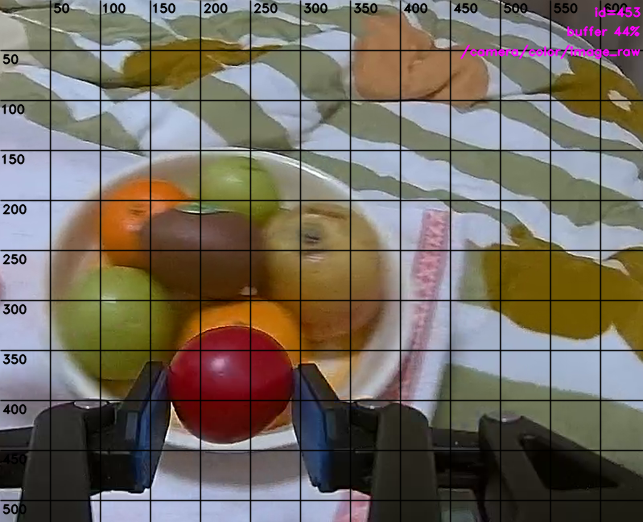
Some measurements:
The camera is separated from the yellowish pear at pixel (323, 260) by 0.29 metres.
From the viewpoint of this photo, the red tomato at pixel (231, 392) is 0.13 metres away.
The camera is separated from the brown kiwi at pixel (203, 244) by 0.26 metres.
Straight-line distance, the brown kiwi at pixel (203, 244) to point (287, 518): 0.13 metres.
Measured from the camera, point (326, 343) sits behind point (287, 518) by 0.06 metres.
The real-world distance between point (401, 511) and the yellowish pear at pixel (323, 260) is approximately 0.22 metres.
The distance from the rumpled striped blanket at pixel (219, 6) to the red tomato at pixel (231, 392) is 0.91 metres.
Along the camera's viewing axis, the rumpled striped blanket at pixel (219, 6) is 0.91 metres out.
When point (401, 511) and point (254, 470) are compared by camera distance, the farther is point (254, 470).
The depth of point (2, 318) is 0.30 metres.
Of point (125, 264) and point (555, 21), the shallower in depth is point (125, 264).
